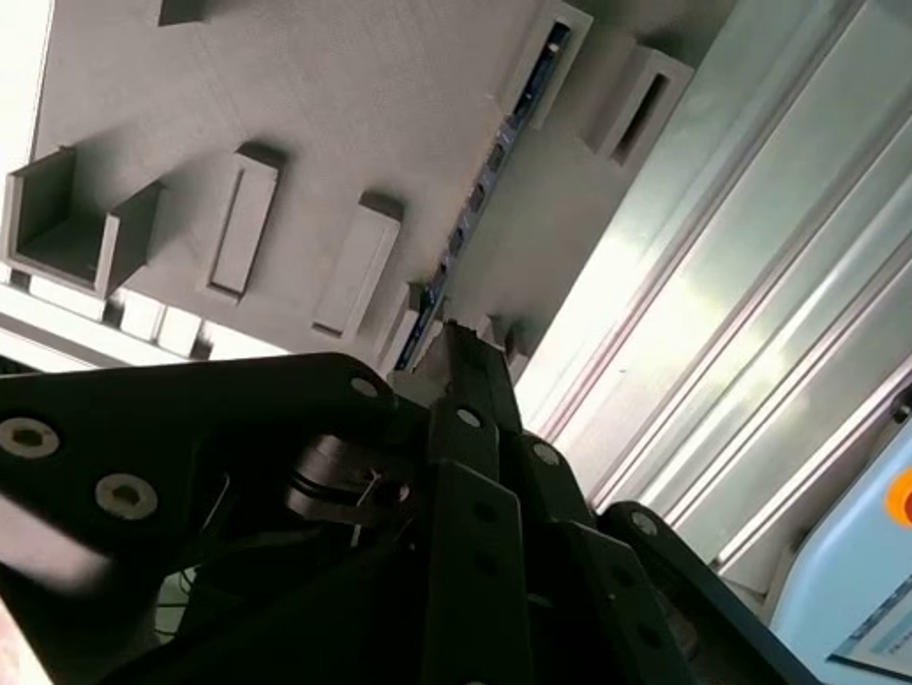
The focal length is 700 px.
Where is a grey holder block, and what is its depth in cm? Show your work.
Pixel: (59, 242)
Opposite edges: (5, 197), (148, 242)
Size in the image = √((148 − 5)² + (242 − 197)²) = 150 px
True size ≈ 5.0 cm
Depth = focal length × true size / size in the image = 700 × 5.0 / 150 = 23.3 cm
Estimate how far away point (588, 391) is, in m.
0.31
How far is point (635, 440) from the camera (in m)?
0.32
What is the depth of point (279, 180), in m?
0.26
